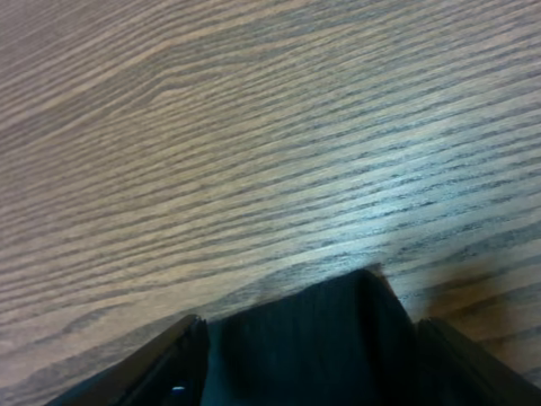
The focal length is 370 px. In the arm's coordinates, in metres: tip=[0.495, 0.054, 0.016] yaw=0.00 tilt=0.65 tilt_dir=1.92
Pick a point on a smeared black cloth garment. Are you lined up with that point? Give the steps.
Smeared black cloth garment: at (328, 347)
Going straight down, the gripper lands at: (327, 324)
Gap right in the image: about 0.000 m
Gap up in the image: about -0.007 m
Image right, in the arm's axes = (cos(yaw), sin(yaw)) = (cos(0.00), sin(0.00)) = (1.000, 0.000)
Image up, in the arm's axes = (-sin(yaw), cos(yaw)) = (0.000, 1.000)
Move = gap right * image right + gap up * image up = 0.000 * (1.000, 0.000) + (-0.007) * (0.000, 1.000) = (0.000, -0.007) m
Target = tip + move = (0.495, 0.054) + (0.000, -0.007) = (0.495, 0.047) m
Distance to move = sqrt(0.000^2 + (-0.007)^2) = 0.007 m
Lined up (within 0.02 m)? 0.007 < 0.02, so yes
